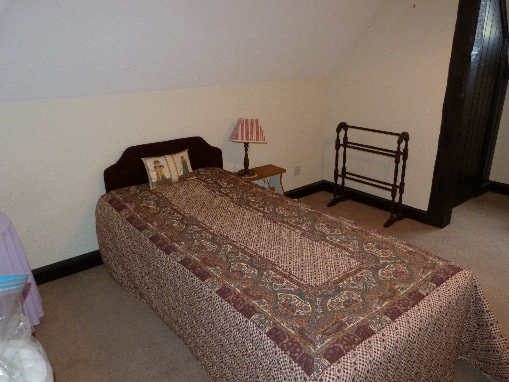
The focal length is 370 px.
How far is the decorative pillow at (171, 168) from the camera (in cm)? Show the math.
Edges: (146, 172), (190, 161)
Actual size: about 31.0 cm
Apparent size = sqrt((190 - 146)^2 + (172 - 161)^2) = 45 px
Distance = focal length * actual size / apparent size = 370 * 31.0 / 45 = 254.9 cm
